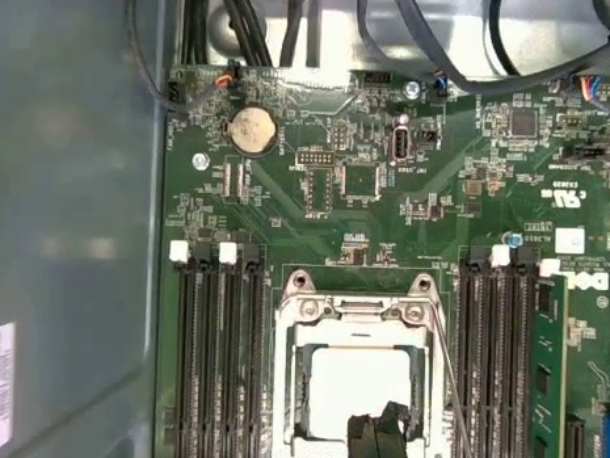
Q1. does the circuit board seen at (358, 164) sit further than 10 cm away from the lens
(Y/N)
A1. Y

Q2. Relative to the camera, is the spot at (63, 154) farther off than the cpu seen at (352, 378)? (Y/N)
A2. N

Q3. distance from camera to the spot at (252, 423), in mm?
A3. 235 mm

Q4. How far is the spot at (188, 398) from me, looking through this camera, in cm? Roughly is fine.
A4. 24 cm

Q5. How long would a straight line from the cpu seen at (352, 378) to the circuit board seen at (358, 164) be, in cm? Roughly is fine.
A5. 10 cm

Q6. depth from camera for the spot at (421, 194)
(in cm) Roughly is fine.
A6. 23 cm

